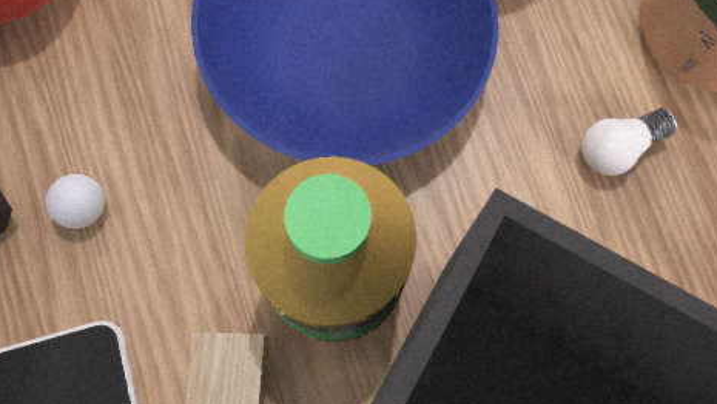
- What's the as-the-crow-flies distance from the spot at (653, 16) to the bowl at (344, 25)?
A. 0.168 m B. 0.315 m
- A.
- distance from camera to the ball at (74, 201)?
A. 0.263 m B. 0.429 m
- B.
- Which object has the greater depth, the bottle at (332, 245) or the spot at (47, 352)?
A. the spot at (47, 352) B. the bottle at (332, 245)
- A.
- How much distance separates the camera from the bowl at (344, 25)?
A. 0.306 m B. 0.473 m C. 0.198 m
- B.
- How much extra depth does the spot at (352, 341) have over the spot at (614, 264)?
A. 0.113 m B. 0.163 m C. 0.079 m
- B.
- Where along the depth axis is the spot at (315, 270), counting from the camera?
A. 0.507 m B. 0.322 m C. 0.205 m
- B.
